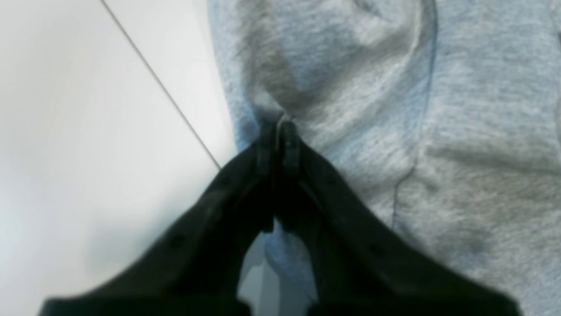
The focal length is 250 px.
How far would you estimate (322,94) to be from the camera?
12.1 centimetres

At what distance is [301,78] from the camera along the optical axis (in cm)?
11.9

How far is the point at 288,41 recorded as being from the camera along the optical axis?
4.55 inches

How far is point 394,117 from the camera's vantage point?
0.412 feet

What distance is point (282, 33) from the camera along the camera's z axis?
0.378 ft

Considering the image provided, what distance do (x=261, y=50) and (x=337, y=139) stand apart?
5.5 cm

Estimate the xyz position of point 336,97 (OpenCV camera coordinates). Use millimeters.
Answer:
(27, -29, 121)

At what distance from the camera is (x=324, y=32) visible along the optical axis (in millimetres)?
114

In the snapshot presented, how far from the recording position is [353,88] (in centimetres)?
12.0

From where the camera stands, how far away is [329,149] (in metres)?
0.123

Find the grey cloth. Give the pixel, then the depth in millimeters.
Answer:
[443, 105], 126 millimeters

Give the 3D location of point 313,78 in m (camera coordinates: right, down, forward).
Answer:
(0.016, -0.037, 0.119)
